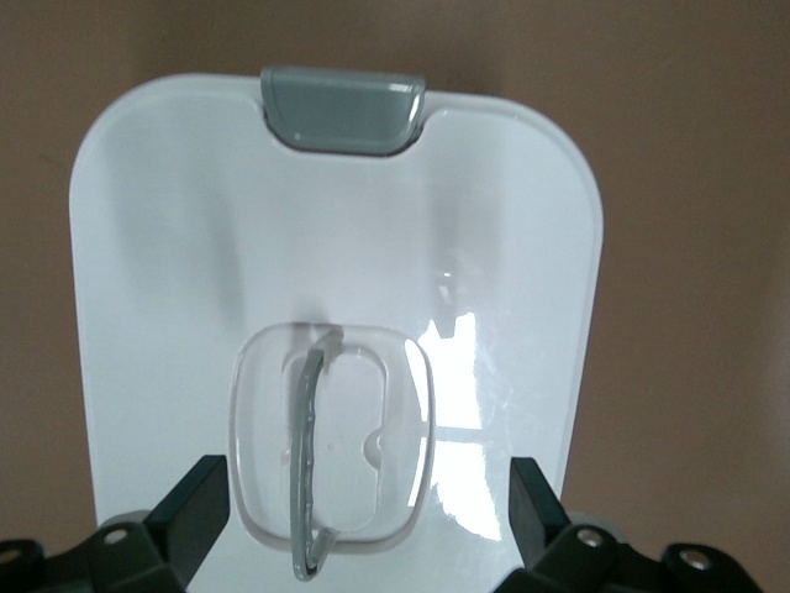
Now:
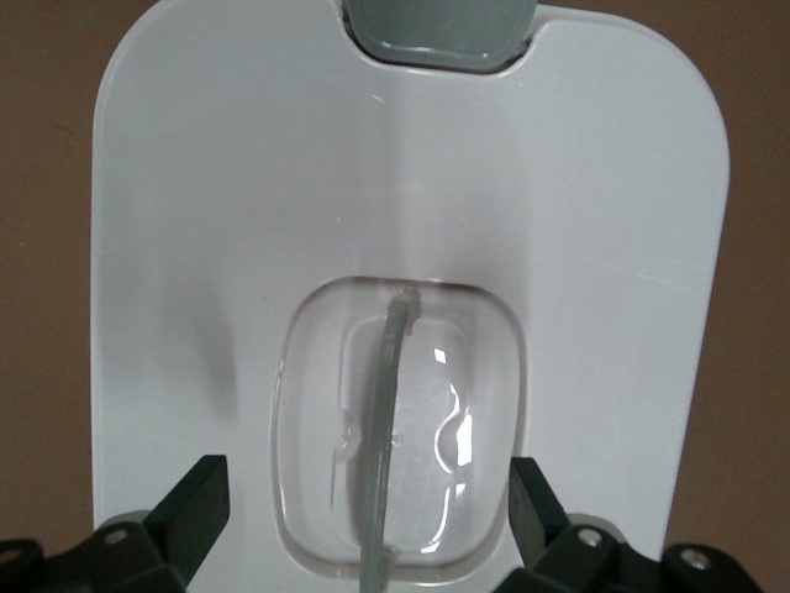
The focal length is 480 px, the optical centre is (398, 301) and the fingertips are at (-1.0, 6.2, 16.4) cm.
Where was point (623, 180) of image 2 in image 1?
[506, 241]
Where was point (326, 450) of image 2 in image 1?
[275, 454]
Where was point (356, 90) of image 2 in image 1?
[277, 174]
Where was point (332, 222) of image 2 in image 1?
[267, 281]
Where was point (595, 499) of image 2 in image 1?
[495, 491]
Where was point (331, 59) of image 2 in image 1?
[255, 150]
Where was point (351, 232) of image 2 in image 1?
[283, 288]
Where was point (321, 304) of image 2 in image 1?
[264, 342]
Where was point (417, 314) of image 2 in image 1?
[340, 351]
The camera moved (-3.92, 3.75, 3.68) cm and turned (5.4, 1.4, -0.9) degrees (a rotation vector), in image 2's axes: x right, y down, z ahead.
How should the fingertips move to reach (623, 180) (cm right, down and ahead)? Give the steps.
Same point in image 1: (506, 241)
Lens distortion: small
With the camera's turn undone = (506, 241) rotated by (-5.4, -1.4, 0.9) degrees = (494, 288)
Parallax in x = 494 - 623 = -129 px
Pixels from centre = 494 - 398 = 96 px
Depth = (focal length * move right - pixels from centre * move ahead) / parallax = (480 * (-3.92) - 96 * 3.68) / (-129) = (-1881.6 - 353.28) / (-129) = -2234.88 / (-129) = 17.3 cm
Right of the camera = (x - centre x) * depth / focal length = (623 - 398) * 17.3 / 480 = 8.1 cm
Down from the camera = (y - centre y) * depth / focal length = (180 - 301) * 17.3 / 480 = -4.4 cm
From the fingertips = (right, down, depth) - fingertips = (8.1, -4.4, 17.3) - (-1.0, 6.2, 16.4) = (9.1, -10.6, 0.9) cm
Would the fingertips close on that exact spot? no
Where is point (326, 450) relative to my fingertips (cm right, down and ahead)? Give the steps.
Same point in image 1: (275, 454)
Lens distortion: small
With the camera's turn undone = (275, 454) rotated by (-5.4, -1.4, 0.9) degrees = (255, 505)
Parallax in x = 255 - 326 = -71 px
Pixels from centre = 255 - 398 = -143 px
Depth = (focal length * move right - pixels from centre * move ahead) / parallax = (480 * (-3.92) - (-143) * 3.68) / (-71) = (-1881.6 - (-526.24)) / (-71) = -1355.36 / (-71) = 19.1 cm
Right of the camera = (x - centre x) * depth / focal length = (326 - 398) * 19.1 / 480 = -2.9 cm
Down from the camera = (y - centre y) * depth / focal length = (450 - 301) * 19.1 / 480 = 5.9 cm
From the fingertips = (right, down, depth) - fingertips = (-2.9, 5.9, 19.1) - (-1.0, 6.2, 16.4) = (-1.9, -0.3, 2.7) cm
Would the fingertips close on that exact spot? no
